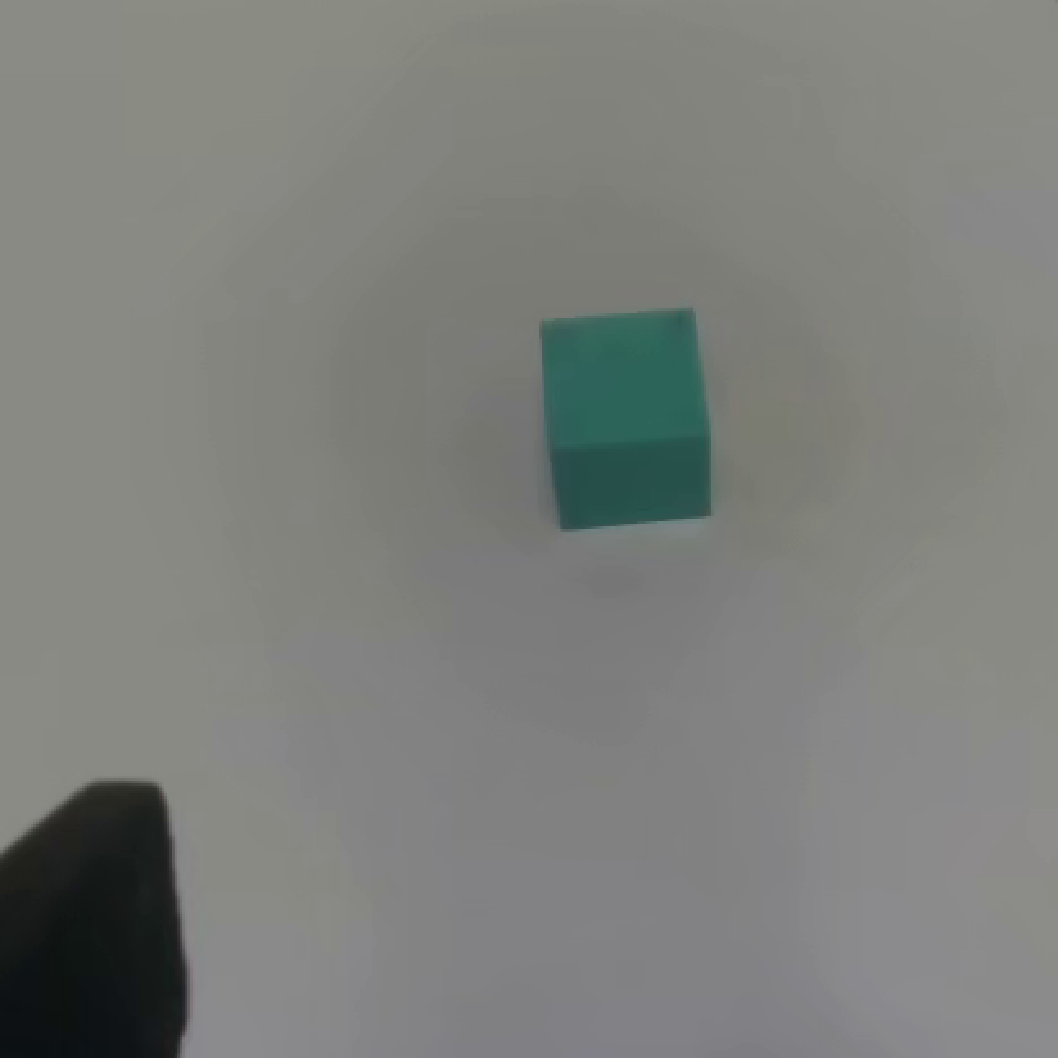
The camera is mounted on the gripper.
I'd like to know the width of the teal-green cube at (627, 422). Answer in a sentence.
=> From the image, the width of the teal-green cube at (627, 422) is estimated at 4.0 centimetres.
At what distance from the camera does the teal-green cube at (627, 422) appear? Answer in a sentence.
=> Along the camera's viewing axis, the teal-green cube at (627, 422) is 38.1 centimetres out.
